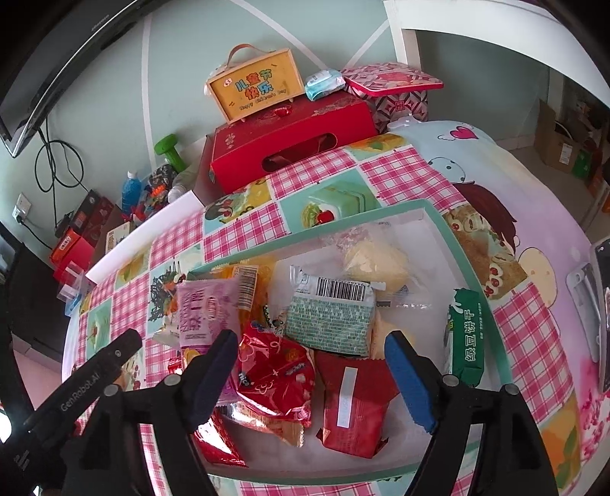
* **the point at (215,118) depth from viewpoint:** 0.52 meters.
* **the point at (479,112) compared to the point at (180,330), nearer:** The point at (180,330).
* **depth at the point at (409,444):** 0.13 meters.
* **sensor-to-point at (126,367) distance:** 0.26 meters.
* **distance camera to the point at (320,196):** 0.30 meters.
